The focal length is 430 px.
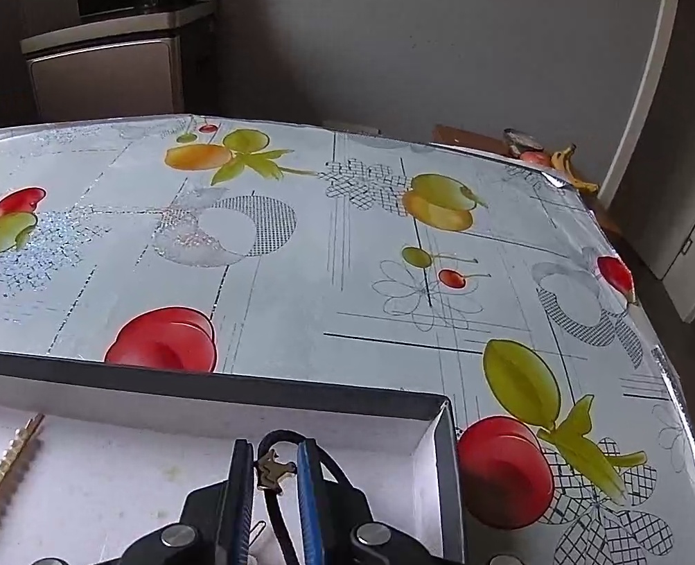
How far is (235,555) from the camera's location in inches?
2.64

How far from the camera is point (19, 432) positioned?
0.130 m

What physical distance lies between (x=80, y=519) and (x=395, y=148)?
0.374 m

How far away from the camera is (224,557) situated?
0.066 metres

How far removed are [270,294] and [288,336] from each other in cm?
3.0

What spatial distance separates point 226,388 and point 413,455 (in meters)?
0.079

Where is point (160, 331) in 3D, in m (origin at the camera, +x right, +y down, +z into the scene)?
(-0.091, 0.023, 0.193)

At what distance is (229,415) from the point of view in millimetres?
143

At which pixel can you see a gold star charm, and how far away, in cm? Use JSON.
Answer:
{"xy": [275, 473], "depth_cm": 11.7}

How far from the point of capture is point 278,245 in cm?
25.5

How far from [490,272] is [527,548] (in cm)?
17.2

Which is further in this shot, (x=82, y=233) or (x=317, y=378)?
(x=82, y=233)

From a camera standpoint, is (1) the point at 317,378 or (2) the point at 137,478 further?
(1) the point at 317,378

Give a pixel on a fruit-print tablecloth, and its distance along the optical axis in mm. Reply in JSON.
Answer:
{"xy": [277, 244], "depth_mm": 256}

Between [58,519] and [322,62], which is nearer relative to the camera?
[58,519]

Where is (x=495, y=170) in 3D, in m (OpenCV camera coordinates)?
(0.146, -0.111, 0.391)

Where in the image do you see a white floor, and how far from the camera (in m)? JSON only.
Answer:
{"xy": [115, 486], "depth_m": 0.130}

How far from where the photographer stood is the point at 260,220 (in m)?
0.272

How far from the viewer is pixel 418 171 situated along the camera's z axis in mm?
359

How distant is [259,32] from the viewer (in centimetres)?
104.5
